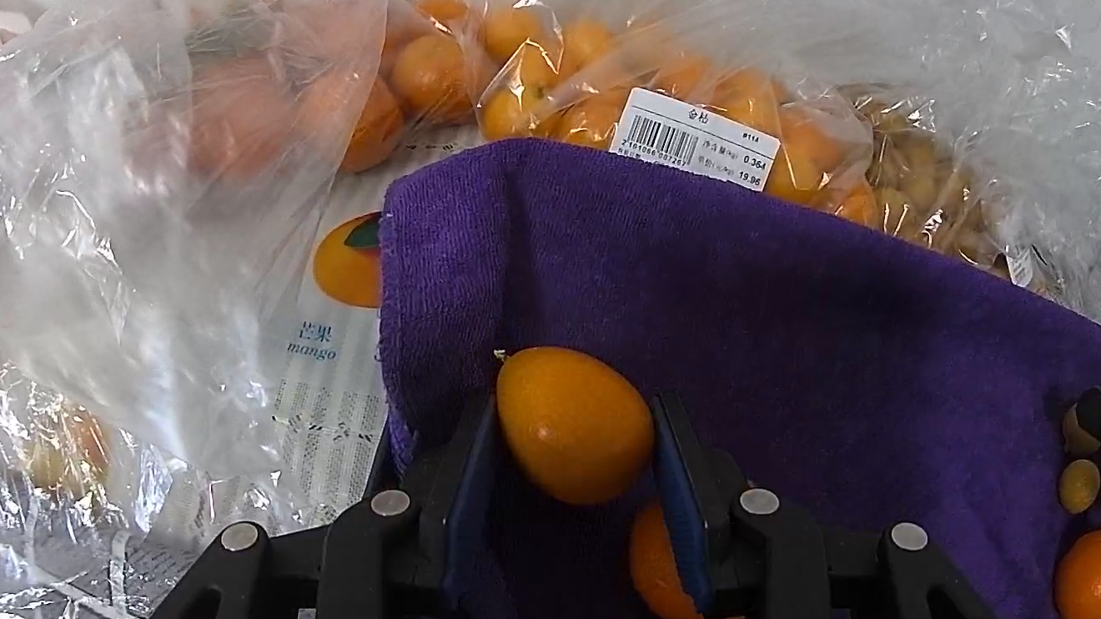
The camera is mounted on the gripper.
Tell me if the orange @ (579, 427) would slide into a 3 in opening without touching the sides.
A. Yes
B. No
A

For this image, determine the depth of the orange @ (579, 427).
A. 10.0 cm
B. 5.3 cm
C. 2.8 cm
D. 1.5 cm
A

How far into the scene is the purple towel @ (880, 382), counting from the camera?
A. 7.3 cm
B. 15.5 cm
B

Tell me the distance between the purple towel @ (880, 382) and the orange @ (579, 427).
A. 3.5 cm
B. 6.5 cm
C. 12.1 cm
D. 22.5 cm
C

